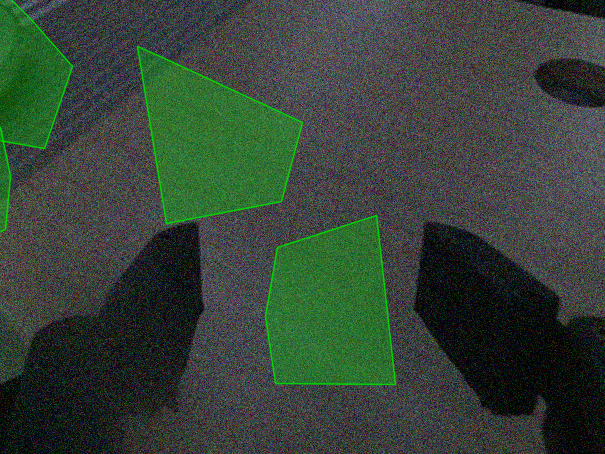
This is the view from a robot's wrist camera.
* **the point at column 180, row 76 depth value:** 28.0 cm
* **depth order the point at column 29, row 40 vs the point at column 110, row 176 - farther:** the point at column 29, row 40
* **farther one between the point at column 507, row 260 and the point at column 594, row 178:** the point at column 594, row 178
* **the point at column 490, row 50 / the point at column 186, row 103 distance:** 21.1 cm
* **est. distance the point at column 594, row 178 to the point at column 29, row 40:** 40.1 cm
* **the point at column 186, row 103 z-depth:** 26.4 cm
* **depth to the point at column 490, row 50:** 29.0 cm
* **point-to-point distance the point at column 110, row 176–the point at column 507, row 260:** 21.1 cm
